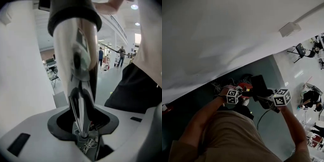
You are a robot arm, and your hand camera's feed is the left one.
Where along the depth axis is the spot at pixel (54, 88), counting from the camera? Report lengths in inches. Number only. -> 76.7
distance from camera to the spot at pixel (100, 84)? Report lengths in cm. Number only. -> 160.8
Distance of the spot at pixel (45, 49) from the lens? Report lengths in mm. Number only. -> 3458
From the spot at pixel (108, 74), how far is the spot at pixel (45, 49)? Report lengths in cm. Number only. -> 563.8
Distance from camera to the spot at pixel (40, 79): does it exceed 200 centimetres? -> No.
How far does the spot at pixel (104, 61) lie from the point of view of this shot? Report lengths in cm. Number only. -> 362.7
